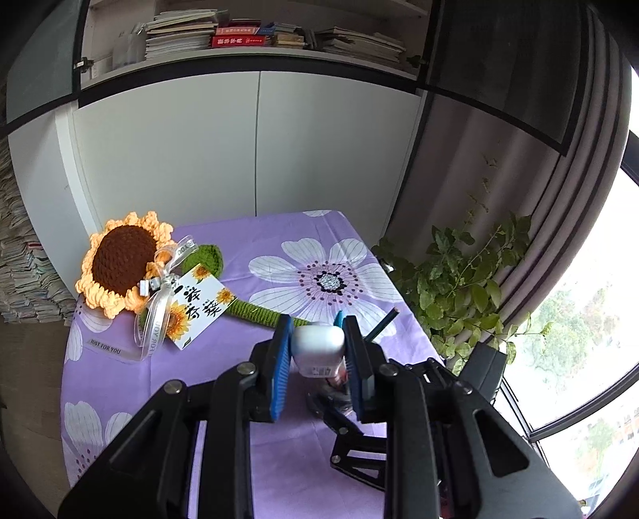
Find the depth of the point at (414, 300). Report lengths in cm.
58.2cm
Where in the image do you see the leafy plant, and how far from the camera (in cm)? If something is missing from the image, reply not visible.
(459, 279), 55.0cm
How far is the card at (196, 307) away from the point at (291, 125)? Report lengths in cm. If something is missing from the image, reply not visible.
52.2cm
